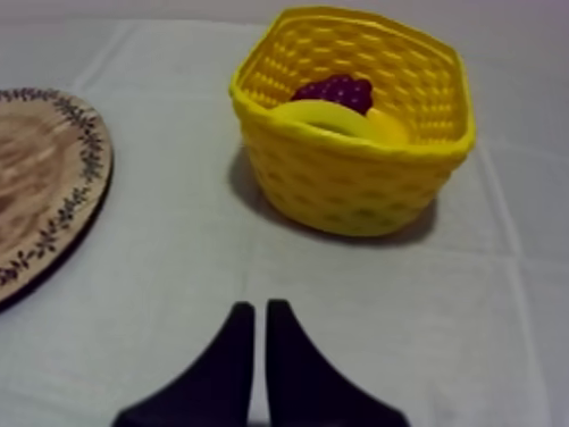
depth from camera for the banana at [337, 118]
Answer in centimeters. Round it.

36

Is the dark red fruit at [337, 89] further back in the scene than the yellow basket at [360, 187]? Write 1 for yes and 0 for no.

1

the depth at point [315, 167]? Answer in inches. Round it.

11

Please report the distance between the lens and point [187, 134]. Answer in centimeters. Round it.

40

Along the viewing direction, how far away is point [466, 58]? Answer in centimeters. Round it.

59

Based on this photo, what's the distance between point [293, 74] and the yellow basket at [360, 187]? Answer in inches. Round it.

7

